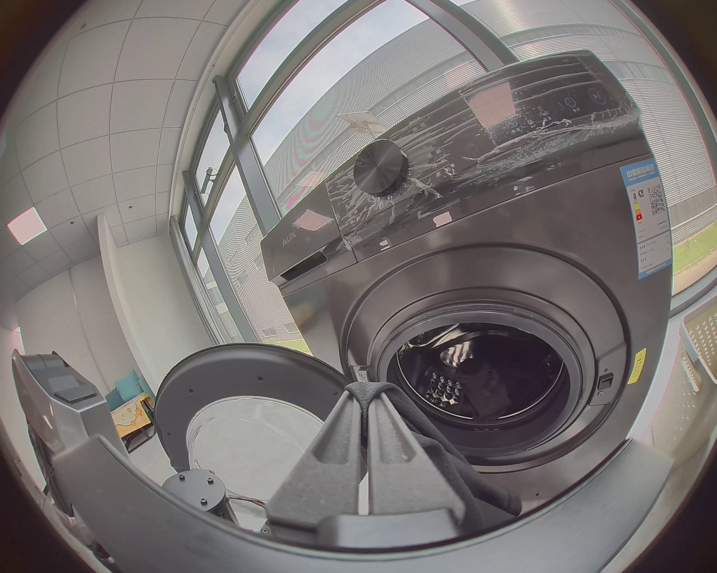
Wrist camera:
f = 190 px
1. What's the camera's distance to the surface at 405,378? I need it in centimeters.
38.3 cm
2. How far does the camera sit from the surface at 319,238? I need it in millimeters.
263 mm
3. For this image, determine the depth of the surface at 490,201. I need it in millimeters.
148 mm
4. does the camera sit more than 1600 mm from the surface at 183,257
Yes
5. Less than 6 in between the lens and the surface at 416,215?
No
